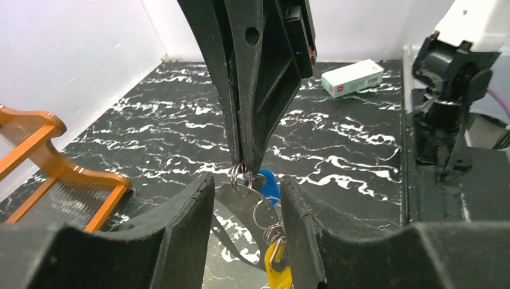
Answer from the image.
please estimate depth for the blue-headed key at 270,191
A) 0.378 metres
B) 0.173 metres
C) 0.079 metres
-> B
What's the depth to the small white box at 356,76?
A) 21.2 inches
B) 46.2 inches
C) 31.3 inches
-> A
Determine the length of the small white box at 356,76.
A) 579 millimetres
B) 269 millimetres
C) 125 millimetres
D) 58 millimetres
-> C
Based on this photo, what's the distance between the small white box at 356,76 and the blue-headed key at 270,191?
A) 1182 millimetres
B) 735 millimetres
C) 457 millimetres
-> C
